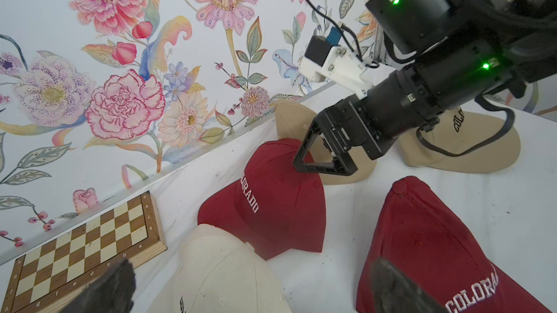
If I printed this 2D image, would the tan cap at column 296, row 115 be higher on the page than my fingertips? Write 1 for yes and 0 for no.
1
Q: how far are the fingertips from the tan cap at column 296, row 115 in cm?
37.4 centimetres
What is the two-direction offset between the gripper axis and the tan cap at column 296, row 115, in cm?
right by 8.0 centimetres; down by 8.3 centimetres
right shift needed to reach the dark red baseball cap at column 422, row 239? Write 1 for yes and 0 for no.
1
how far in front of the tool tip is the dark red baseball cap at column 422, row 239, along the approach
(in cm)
12.4 centimetres
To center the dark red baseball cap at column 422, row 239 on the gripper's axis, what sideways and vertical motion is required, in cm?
right by 18.5 centimetres; down by 12.4 centimetres
